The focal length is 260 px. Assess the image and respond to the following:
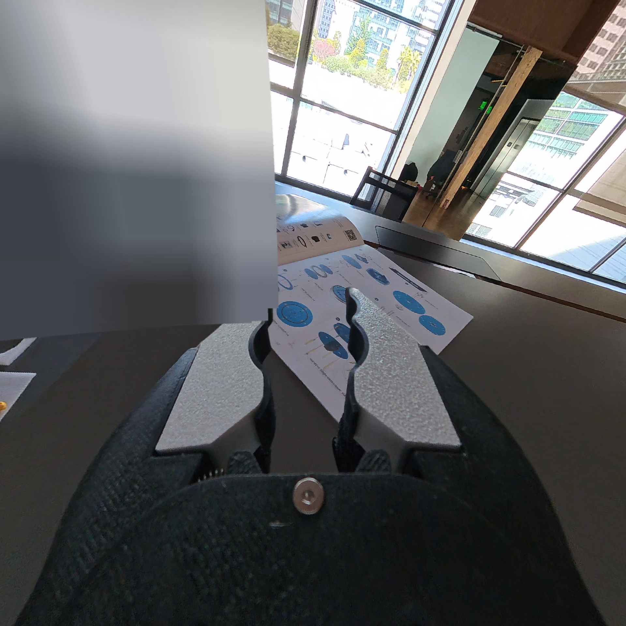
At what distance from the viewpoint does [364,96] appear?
9.188 ft

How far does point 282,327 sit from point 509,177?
408.7cm

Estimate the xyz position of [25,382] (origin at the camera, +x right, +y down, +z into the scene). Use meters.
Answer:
(-0.642, 0.155, 0.587)

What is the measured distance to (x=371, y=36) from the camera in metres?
2.501

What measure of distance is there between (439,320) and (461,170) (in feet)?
9.398

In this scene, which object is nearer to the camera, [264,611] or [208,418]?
[264,611]

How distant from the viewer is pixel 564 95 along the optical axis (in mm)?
2562

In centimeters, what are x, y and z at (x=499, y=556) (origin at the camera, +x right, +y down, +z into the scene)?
(3.0, 4.0, 4.3)

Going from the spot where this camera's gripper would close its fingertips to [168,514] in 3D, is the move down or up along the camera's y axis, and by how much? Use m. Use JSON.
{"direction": "down", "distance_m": 0.050}

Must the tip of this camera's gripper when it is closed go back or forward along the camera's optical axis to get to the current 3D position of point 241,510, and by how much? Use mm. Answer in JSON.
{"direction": "back", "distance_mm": 105}

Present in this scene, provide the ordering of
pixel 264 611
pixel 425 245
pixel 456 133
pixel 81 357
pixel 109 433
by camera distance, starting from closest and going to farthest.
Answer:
pixel 264 611 < pixel 109 433 < pixel 81 357 < pixel 425 245 < pixel 456 133

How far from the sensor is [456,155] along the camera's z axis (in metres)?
2.462

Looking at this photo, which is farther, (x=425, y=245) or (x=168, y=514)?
(x=425, y=245)

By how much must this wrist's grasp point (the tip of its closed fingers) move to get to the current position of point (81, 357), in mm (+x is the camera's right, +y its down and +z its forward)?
(-166, 45, 36)

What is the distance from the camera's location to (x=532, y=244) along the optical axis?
3.620 m

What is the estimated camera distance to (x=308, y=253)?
0.380 meters

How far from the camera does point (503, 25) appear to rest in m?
2.149

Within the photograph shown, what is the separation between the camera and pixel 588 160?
2.944 metres

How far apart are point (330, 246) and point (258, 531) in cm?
39.5

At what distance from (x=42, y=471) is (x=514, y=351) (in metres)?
0.457

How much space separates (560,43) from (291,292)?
140.23 inches

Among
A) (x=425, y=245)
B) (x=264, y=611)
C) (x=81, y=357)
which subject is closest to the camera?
(x=264, y=611)

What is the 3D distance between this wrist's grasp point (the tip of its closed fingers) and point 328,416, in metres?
0.110

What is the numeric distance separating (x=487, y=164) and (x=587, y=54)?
117.5 cm

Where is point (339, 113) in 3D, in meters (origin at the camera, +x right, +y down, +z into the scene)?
(0.298, -2.209, 2.910)

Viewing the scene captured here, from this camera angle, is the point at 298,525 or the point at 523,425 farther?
the point at 523,425

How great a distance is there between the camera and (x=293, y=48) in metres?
2.591
